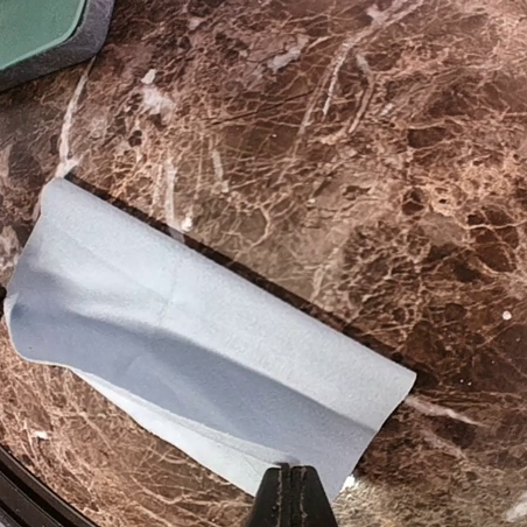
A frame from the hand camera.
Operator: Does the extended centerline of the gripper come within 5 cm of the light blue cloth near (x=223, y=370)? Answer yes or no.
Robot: yes
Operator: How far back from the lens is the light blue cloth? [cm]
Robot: Close to 12 cm.
